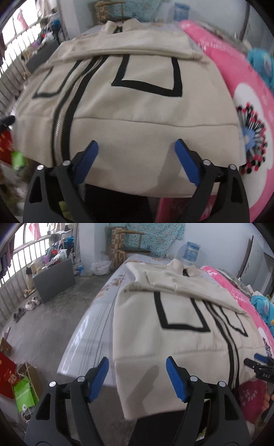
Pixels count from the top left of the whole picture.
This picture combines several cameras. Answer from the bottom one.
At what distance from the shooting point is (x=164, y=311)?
20.5cm

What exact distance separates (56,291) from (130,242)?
150.9 cm

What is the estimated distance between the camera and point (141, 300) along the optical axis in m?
0.211

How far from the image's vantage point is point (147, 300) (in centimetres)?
21.6

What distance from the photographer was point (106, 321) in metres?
0.183

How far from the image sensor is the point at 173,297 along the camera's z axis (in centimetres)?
24.5

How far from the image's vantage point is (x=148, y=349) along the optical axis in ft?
0.496

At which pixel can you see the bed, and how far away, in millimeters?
[95, 325], 174 millimeters

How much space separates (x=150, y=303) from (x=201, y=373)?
0.540 ft

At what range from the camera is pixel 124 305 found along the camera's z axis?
0.192m

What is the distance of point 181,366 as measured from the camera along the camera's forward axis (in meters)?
0.140

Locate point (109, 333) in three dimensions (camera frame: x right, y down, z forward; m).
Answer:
(-0.045, 0.002, 0.167)

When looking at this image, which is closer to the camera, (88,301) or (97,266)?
(88,301)

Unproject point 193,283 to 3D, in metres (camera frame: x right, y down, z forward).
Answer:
(0.207, -0.184, 0.323)

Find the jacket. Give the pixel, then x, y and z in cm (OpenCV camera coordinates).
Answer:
[179, 332], at (7.4, 0.1, 17.4)

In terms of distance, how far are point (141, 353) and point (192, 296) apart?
9.07 inches

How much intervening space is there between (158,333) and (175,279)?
212 millimetres

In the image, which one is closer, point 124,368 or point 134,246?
point 124,368

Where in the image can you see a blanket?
(239, 295)

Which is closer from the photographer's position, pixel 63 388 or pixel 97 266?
pixel 63 388

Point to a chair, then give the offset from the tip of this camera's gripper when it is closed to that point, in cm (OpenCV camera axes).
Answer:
(131, 245), offset (-10.7, -163.4, 132.1)
